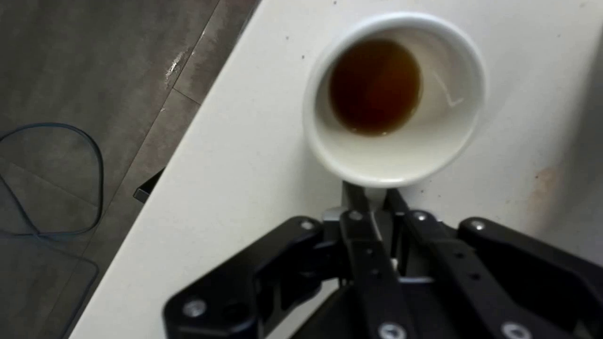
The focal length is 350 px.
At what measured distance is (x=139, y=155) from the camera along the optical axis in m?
1.043

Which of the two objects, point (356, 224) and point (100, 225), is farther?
point (100, 225)

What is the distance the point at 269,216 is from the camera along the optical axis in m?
0.185

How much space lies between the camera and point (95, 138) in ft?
3.358

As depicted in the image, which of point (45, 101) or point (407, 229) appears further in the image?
point (45, 101)

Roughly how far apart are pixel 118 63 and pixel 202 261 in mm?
967

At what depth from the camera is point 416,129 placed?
15.9 centimetres

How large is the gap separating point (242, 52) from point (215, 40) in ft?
2.873

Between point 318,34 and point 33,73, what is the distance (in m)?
1.136

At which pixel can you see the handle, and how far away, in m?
[375,195], 0.157 m

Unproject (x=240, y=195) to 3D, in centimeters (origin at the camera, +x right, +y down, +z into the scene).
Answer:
(-3.3, 1.3, 18.1)

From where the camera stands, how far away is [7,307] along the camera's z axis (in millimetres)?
1173

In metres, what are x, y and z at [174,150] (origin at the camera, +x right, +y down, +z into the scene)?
(-0.392, -0.062, 1.042)

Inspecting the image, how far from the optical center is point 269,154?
0.175 meters

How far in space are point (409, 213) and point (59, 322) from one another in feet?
4.820

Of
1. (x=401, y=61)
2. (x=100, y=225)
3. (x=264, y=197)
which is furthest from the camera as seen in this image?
(x=100, y=225)

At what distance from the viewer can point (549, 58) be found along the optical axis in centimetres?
16.6

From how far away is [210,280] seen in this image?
0.093 metres
